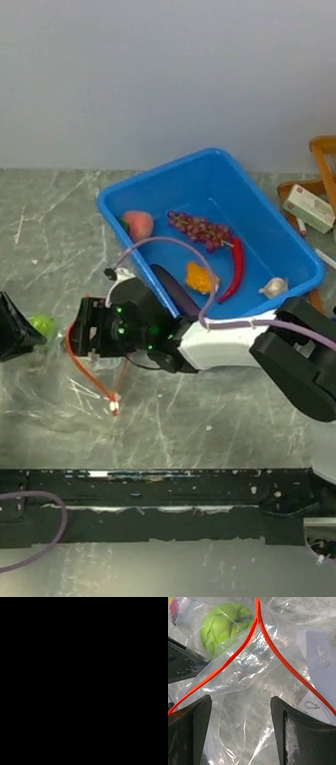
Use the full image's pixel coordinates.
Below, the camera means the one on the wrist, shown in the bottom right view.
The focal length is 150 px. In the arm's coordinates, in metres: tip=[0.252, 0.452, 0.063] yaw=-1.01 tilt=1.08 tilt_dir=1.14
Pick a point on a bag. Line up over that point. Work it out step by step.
Bag: pixel (250, 667)
Spot straight below the gripper: (272, 694)
Error right in the image ≈ -0.023 m
Error up in the image ≈ 0.033 m
Image right, in the arm's axes = (cos(yaw), sin(yaw)) = (cos(-1.01), sin(-1.01)) = (0.532, -0.847)
Image up, in the arm's axes = (-sin(yaw), cos(yaw)) = (0.847, 0.532)
Move = error right * image right + error up * image up = -0.023 * (0.532, -0.847) + 0.033 * (0.847, 0.532) = (0.016, 0.037) m
Target = tip + move = (0.252, 0.452) + (0.016, 0.037) = (0.268, 0.489) m
Length of the move = sqrt(0.016^2 + 0.037^2) = 0.040 m
Lined up before moving (within 0.02 m)? 0.040 >= 0.02, so no
